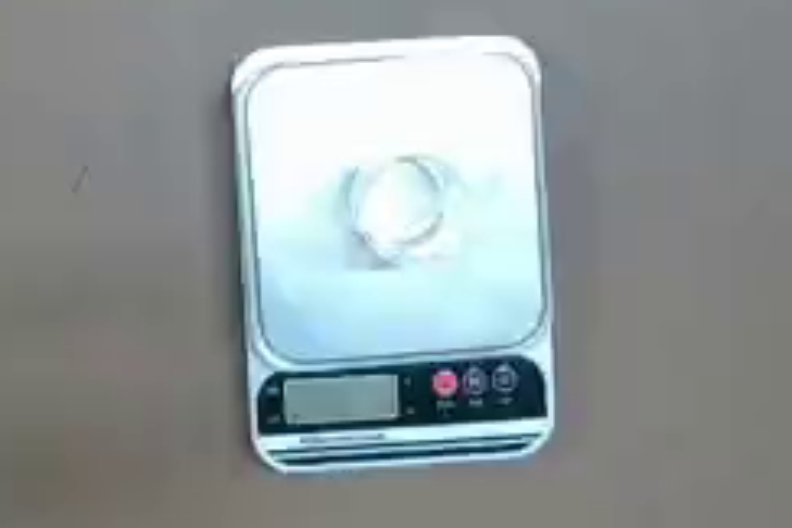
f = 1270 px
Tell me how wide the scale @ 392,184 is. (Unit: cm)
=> 14.2
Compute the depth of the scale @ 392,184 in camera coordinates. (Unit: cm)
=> 58.9
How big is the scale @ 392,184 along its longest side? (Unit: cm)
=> 20.1
